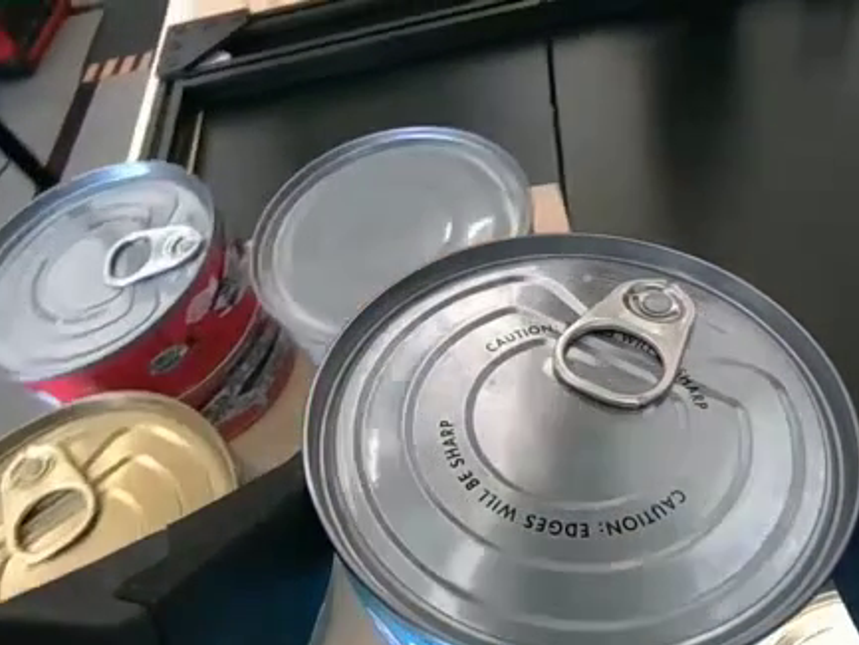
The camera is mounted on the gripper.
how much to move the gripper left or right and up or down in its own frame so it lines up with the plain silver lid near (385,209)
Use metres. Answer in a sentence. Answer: The alignment correction needed for the plain silver lid near (385,209) in the end effector's frame is 0.052 m left and 0.032 m up.
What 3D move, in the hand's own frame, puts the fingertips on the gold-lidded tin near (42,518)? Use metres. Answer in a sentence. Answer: The TCP reaches the gold-lidded tin near (42,518) after a tool-frame translation of 0.132 m left, 0.037 m down and 0.042 m forward.
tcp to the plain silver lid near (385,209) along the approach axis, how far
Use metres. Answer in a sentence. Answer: Along where the gripper points, the separation between its tips and the plain silver lid near (385,209) is 0.106 m.
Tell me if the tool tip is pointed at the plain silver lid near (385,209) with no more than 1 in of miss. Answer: No
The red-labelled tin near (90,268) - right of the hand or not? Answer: No
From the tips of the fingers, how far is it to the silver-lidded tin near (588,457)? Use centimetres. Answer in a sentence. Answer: The silver-lidded tin near (588,457) lies roughly 1.9 cm from the fingertips.
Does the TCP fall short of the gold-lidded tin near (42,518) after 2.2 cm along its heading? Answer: Yes
